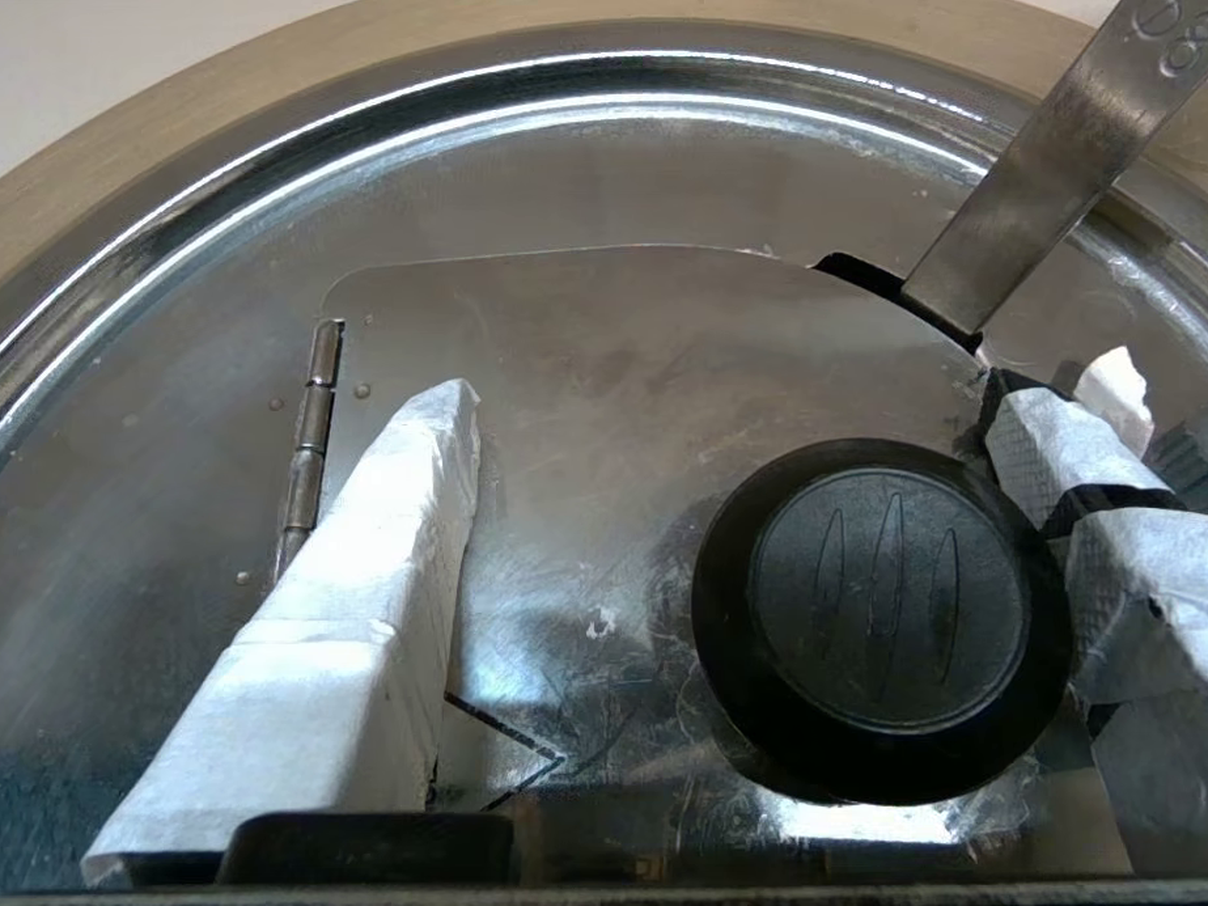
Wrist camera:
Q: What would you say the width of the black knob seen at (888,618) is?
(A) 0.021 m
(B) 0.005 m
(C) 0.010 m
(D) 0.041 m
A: D
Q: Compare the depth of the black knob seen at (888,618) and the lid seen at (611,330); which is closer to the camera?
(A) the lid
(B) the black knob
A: B
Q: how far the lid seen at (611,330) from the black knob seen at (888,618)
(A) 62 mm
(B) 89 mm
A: A
